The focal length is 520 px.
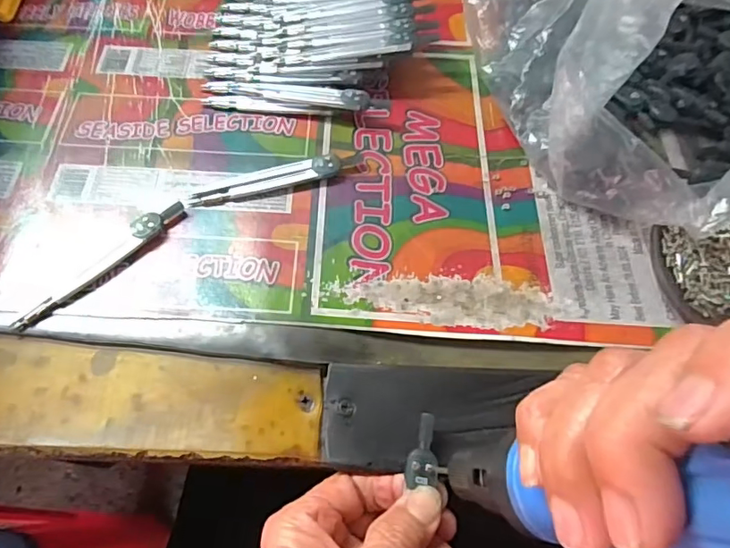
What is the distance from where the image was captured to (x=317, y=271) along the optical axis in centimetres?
29.7

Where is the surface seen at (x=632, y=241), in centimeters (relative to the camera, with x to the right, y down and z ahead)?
(15.8, -2.0, 32.5)

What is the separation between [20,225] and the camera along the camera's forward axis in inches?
11.68

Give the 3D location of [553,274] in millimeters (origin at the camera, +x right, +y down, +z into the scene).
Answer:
(108, 0, 312)

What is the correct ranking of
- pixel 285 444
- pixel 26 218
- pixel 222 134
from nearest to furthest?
pixel 285 444 < pixel 26 218 < pixel 222 134

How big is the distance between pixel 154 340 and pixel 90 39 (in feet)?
0.834

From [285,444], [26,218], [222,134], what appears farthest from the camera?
[222,134]

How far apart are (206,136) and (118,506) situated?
73.2 cm

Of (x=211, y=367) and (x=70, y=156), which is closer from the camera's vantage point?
(x=211, y=367)

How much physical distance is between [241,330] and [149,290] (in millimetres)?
60

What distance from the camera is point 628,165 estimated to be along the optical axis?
29.8 cm

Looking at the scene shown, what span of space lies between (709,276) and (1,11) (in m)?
0.514

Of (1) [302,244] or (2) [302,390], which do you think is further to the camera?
(1) [302,244]

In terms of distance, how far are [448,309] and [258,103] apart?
191 mm

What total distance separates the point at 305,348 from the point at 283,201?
0.097m

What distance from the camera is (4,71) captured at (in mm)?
348

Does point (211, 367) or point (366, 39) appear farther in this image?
point (366, 39)

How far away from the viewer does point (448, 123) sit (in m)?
0.359

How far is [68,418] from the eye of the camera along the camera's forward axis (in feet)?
0.824

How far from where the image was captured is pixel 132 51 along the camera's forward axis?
367 millimetres

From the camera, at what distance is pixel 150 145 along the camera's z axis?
0.332m

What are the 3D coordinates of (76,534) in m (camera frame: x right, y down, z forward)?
(-0.315, 0.283, 0.551)

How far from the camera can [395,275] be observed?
0.302 metres
